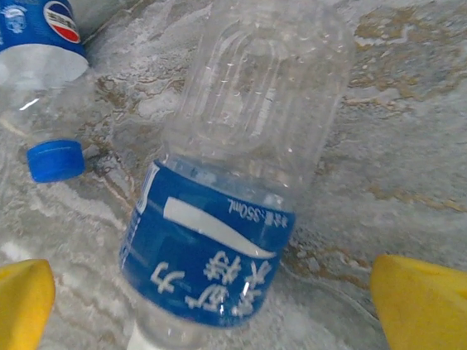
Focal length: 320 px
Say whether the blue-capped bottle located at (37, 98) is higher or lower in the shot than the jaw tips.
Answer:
higher
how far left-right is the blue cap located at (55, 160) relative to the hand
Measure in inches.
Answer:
left by 3.4 in
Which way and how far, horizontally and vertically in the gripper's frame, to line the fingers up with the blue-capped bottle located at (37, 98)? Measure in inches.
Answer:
left by 4.0 in / up by 0.8 in
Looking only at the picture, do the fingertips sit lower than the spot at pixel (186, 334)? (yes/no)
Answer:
no
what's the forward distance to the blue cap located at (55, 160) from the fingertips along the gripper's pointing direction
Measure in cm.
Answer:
9.2 cm
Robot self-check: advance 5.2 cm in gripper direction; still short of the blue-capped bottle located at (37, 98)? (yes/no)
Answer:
yes
